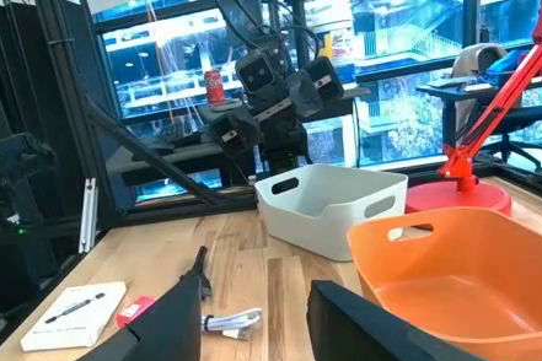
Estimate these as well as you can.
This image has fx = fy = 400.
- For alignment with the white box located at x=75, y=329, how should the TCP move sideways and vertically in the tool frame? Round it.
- Correction is 17 cm to the left and 21 cm down.
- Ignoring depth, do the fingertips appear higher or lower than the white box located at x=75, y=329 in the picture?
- In the picture, the fingertips appear higher than the white box located at x=75, y=329.
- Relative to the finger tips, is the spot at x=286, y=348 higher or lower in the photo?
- The spot at x=286, y=348 is lower in the photo.
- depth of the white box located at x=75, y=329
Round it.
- Estimated at 44 cm.
